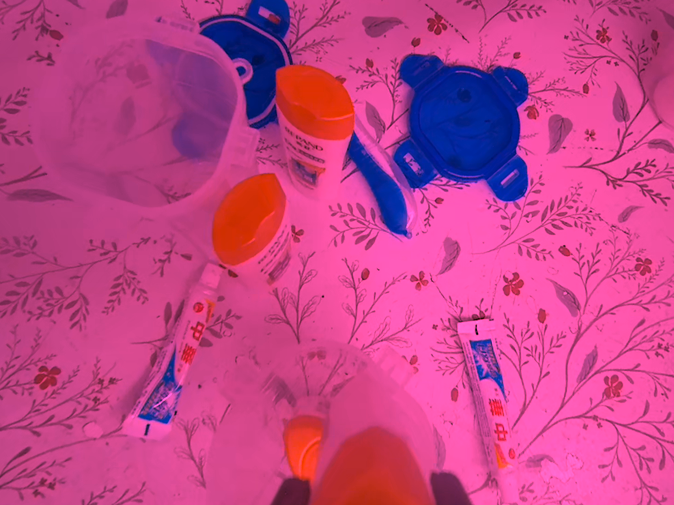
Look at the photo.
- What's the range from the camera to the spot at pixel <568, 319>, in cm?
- about 31.2 centimetres
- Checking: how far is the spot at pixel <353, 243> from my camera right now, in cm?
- about 31.9 centimetres
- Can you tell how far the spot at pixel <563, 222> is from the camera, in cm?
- about 32.4 centimetres
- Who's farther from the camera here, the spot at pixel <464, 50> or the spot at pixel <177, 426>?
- the spot at pixel <464, 50>
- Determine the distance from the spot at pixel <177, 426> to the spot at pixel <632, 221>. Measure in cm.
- about 34.4 centimetres
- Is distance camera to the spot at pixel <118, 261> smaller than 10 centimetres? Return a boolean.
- false
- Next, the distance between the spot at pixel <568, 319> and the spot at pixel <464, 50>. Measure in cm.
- about 20.6 centimetres
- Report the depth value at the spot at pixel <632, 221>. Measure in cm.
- about 32.6 centimetres
